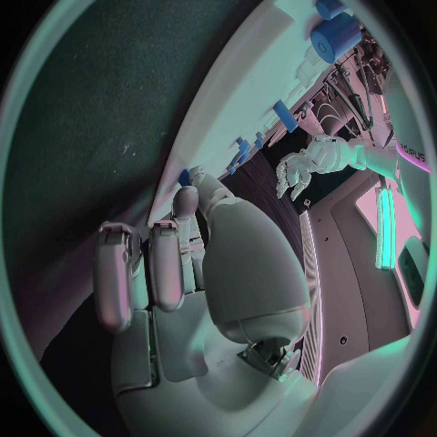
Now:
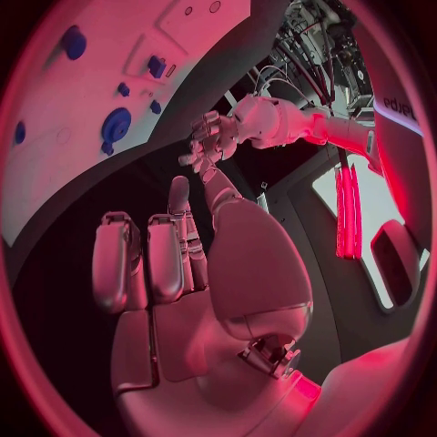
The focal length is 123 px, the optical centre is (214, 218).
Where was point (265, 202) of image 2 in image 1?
[308, 220]
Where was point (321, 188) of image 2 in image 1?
[364, 205]
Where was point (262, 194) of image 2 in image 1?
[305, 211]
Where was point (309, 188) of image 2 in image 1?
[353, 206]
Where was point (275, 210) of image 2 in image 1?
[318, 228]
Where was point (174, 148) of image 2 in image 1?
hidden
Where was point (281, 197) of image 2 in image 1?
[324, 215]
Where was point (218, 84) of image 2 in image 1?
hidden
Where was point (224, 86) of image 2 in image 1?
hidden
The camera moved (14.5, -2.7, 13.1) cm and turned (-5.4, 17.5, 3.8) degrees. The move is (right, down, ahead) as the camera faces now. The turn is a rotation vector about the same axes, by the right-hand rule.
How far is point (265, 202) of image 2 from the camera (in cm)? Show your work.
Match in image 1: (308, 220)
Lens distortion: too large to triangulate
Depth ≈ 274.0 cm
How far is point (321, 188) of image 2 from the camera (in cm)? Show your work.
Match in image 1: (364, 205)
Lens distortion: too large to triangulate
Depth ≈ 157.6 cm
